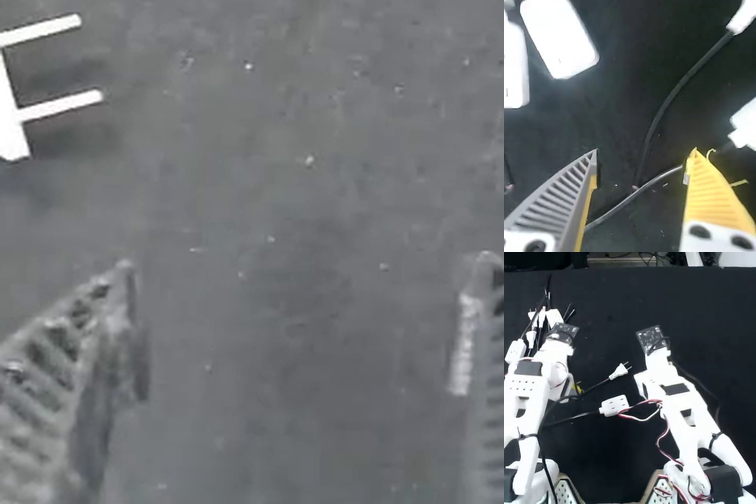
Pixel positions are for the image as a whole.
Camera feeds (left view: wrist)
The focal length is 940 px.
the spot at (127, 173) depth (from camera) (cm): 16
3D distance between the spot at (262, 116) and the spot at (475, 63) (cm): 4
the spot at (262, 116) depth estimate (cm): 16
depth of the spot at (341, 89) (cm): 16
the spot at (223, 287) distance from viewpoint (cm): 16
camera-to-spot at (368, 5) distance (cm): 16
